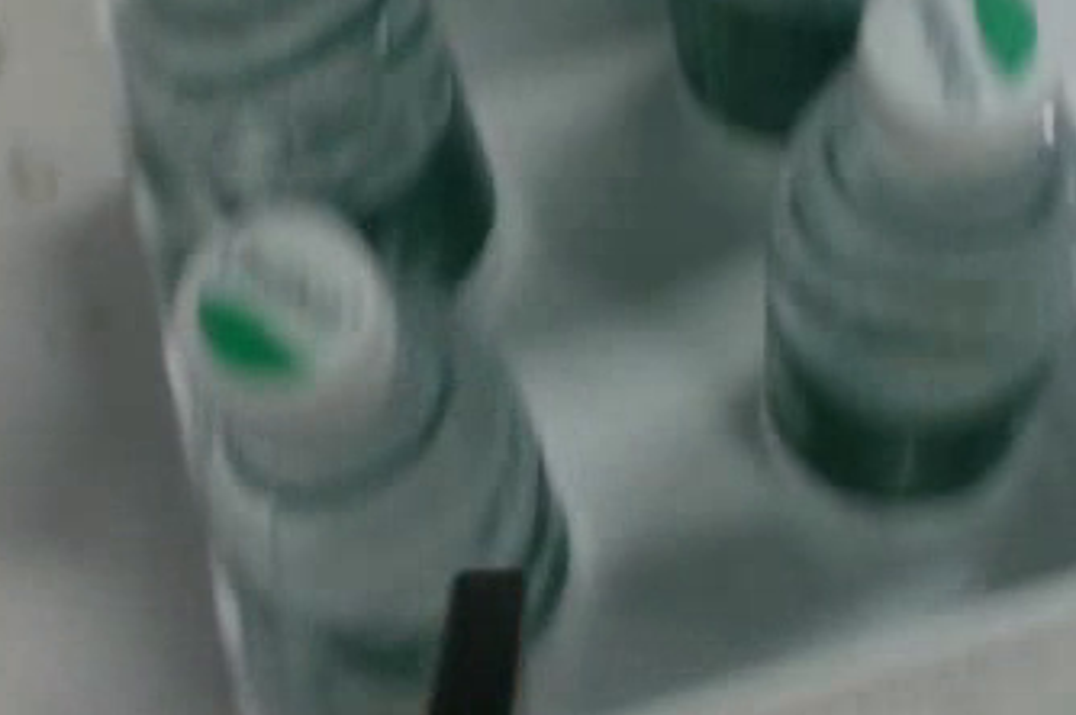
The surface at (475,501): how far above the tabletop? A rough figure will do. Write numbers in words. thirteen centimetres
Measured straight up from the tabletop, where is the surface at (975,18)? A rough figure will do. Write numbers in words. nineteen centimetres
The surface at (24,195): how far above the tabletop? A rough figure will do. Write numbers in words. zero centimetres
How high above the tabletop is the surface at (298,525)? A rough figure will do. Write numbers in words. fifteen centimetres
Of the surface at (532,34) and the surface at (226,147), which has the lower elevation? the surface at (532,34)
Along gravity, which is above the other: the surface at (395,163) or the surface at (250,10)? the surface at (250,10)
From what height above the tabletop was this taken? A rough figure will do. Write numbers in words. forty-six centimetres
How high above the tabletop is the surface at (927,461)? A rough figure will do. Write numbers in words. eight centimetres
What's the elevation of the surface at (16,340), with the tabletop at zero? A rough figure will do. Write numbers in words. zero centimetres
